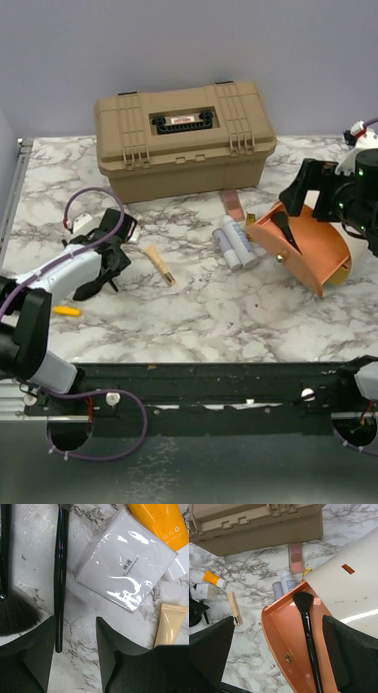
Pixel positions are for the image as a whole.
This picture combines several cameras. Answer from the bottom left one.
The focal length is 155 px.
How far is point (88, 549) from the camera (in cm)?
13.0
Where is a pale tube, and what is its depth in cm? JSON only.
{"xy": [170, 622], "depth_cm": 17.4}
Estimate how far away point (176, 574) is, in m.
0.150
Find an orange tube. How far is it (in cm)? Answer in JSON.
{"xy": [164, 523], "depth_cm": 13.3}
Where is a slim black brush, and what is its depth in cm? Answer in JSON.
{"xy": [60, 583], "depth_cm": 15.0}
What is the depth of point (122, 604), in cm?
12.1
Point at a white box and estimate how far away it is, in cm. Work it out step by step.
Position in the image: (124, 571)
Edge pixels: (98, 594), (149, 530)
Span in the image = √((149 − 98)² + (594 − 530)²) = 82 px
True span ≈ 5.6 cm
Distance = focal length × true span ÷ span in the image = 155 × 5.6 ÷ 82 = 10.6 cm
